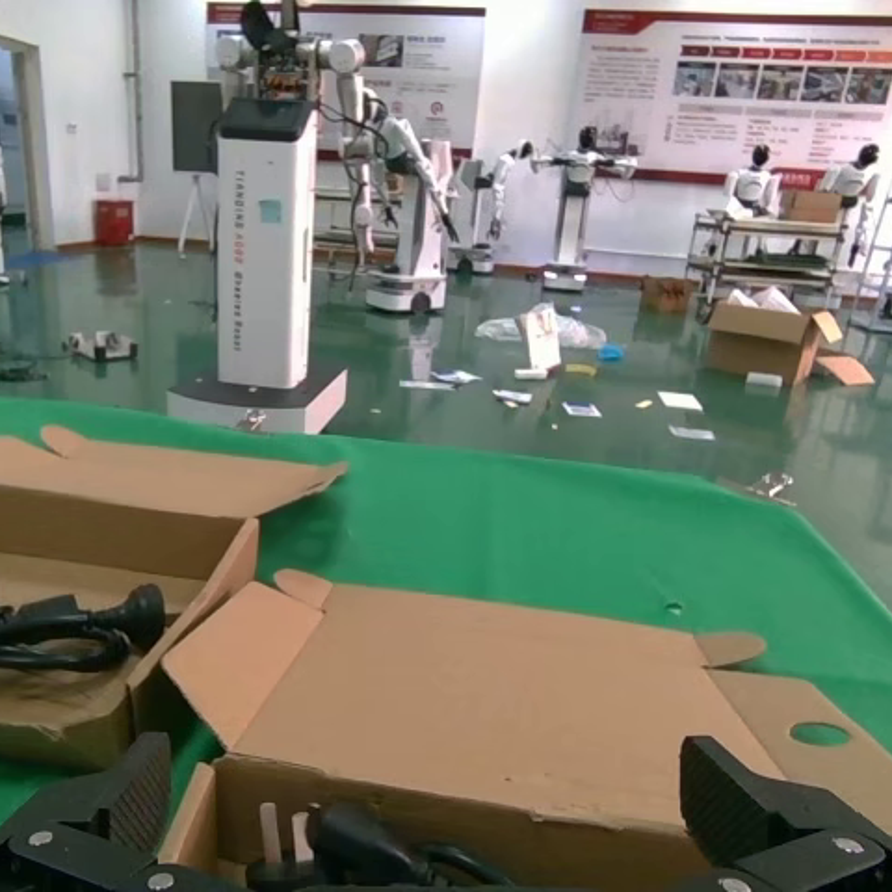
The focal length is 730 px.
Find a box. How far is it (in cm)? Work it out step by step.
Position in the image: (511, 734)
Edges: (208, 719), (883, 752)
Size in pixels = √((883 − 208)² + (752 − 719)²) = 676 px
Actual size ≈ 30.4 cm
Distance = focal length × actual size / size in pixels = 730 × 30.4 / 676 = 32.8 cm
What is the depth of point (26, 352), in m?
4.100
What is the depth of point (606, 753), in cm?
31.8
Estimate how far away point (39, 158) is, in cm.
646.3
